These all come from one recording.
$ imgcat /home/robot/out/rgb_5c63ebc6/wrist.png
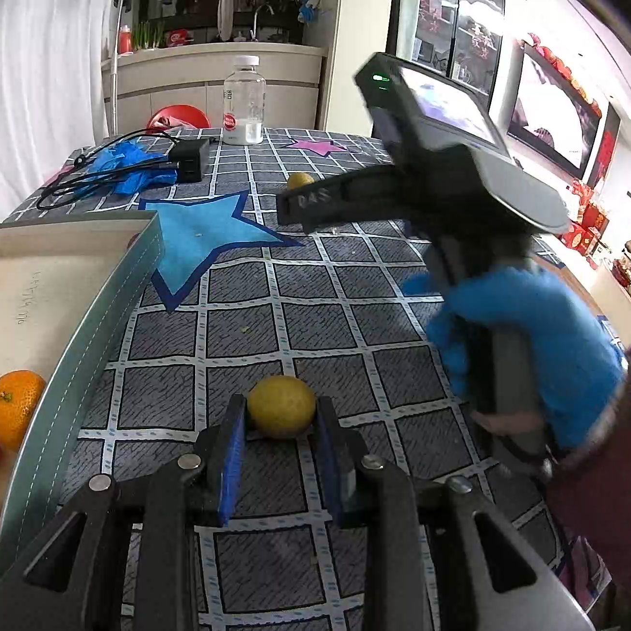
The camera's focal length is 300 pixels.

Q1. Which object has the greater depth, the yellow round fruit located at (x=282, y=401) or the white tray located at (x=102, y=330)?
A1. white tray

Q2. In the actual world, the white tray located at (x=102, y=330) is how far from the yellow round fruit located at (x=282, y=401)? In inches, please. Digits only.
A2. 3.7

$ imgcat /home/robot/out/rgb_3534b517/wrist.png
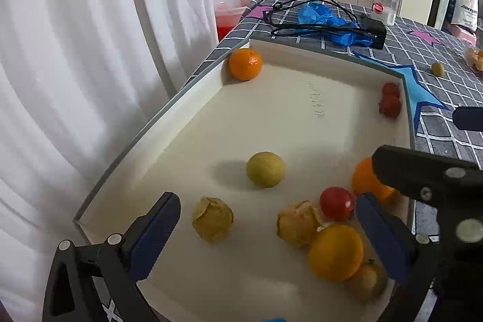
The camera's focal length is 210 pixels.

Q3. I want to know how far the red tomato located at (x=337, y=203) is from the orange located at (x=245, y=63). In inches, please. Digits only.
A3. 6.9

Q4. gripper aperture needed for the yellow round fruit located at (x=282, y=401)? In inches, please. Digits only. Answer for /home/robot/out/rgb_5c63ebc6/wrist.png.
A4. 1.0

